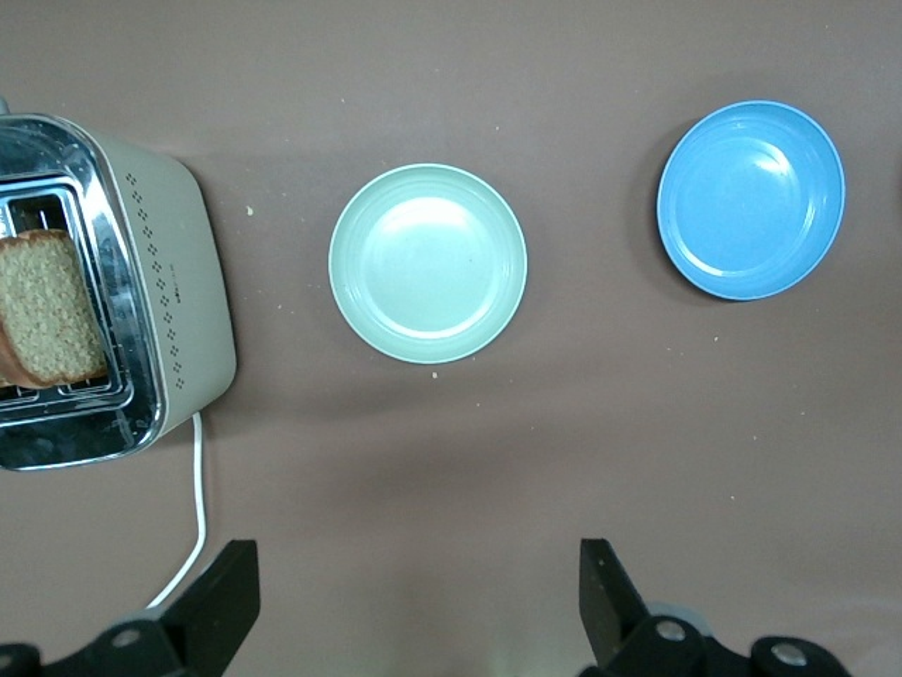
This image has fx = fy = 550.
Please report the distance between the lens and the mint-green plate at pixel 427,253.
The mint-green plate sits about 56.6 cm away.
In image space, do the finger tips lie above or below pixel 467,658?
In the image, the finger tips are above pixel 467,658.
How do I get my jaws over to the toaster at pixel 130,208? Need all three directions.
22.7 cm to the left, 14.1 cm up and 24.4 cm forward to get there.
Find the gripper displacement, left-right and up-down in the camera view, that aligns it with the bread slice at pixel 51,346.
26.6 cm to the left and 4.3 cm up, roughly.
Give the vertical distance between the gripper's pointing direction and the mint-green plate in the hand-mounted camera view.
Around 12.1 cm up, I think.
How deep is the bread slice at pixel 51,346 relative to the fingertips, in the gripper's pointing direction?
Roughly 20.9 cm ahead of the tips.
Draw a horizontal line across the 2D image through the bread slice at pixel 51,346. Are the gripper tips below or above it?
In the 2D image, the gripper tips are below the bread slice at pixel 51,346.
